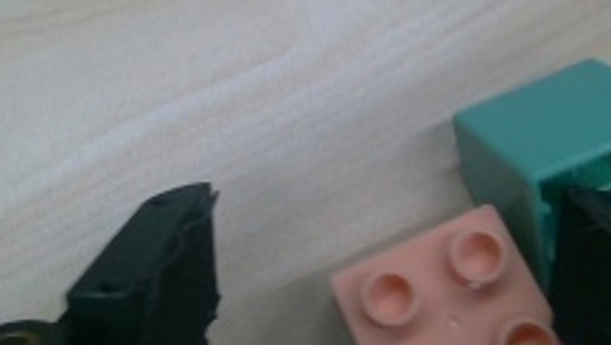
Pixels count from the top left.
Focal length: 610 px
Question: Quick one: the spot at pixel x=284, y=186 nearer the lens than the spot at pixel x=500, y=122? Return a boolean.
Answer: False

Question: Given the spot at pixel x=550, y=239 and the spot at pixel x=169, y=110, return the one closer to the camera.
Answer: The spot at pixel x=550, y=239.

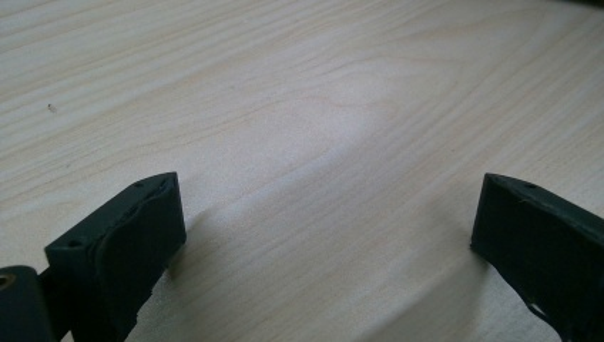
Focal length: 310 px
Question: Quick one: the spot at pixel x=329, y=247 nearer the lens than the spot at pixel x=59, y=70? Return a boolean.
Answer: True

